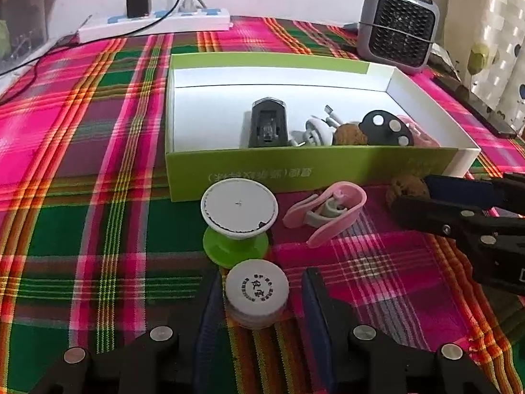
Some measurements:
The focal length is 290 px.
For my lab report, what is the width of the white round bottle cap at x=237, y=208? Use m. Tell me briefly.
I'd estimate 0.034 m.
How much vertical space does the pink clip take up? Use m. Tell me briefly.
It stands 0.018 m high.
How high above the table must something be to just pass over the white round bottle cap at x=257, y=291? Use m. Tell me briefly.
Its top is 0.020 m up.
